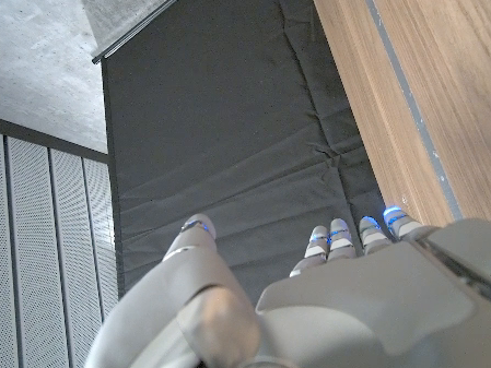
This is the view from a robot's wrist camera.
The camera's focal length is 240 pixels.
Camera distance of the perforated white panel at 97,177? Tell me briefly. 171.1 cm from the camera.
